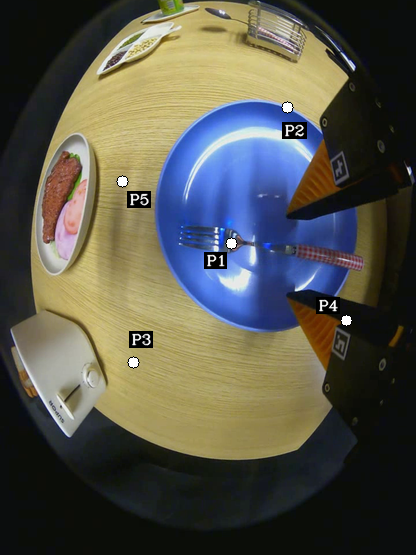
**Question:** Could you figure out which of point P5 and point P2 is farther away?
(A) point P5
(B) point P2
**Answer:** (A) point P5

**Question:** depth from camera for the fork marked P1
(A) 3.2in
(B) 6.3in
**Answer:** (B) 6.3in

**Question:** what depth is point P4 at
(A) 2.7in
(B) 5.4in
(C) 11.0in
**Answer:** (A) 2.7in

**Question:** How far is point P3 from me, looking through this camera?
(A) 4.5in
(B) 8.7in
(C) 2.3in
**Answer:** (B) 8.7in

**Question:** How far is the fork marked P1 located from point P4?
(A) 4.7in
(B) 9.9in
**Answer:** (A) 4.7in

